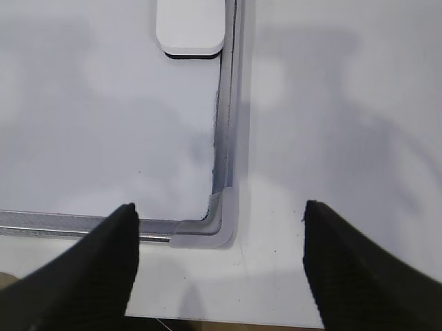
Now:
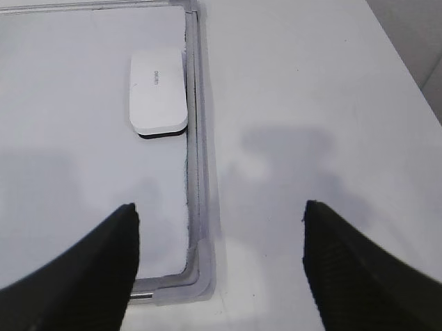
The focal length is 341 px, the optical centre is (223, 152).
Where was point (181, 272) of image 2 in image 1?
[202, 218]
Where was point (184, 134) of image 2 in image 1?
[218, 58]
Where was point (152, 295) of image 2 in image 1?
[169, 239]
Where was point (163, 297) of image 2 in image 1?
[181, 244]
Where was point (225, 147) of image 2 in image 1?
[264, 79]
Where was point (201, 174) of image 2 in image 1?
[233, 111]
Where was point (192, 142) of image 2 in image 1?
[226, 70]
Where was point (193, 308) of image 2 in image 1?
[210, 255]
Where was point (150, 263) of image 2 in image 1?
[170, 205]
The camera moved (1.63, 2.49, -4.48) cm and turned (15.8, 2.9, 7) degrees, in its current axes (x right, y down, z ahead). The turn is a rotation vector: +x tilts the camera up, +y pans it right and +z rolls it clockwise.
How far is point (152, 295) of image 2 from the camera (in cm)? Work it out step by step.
Match in image 1: (169, 239)
Lens distortion: small
Corrected for the turn = (169, 239) rotated by (-15.8, -2.9, -7) degrees = (162, 359)
Disparity in y = 359 - 295 = 64 px
Pixels from centre = 359 - 152 = 207 px
Depth = (focal length * move down - pixels from centre * move ahead) / disparity = (341 * 2.49 - 207 * (-4.48)) / 64 = (849.09 - (-927.36)) / 64 = 1776.45 / 64 = 27.8 cm
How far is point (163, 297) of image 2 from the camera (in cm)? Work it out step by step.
Match in image 1: (181, 244)
Lens distortion: small
Corrected for the turn = (181, 244) rotated by (-15.8, -2.9, -7) degrees = (176, 364)
Disparity in y = 364 - 297 = 67 px
Pixels from centre = 364 - 152 = 212 px
Depth = (focal length * move down - pixels from centre * move ahead) / disparity = (341 * 2.49 - 212 * (-4.48)) / 67 = (849.09 - (-949.76)) / 67 = 1798.85 / 67 = 26.8 cm
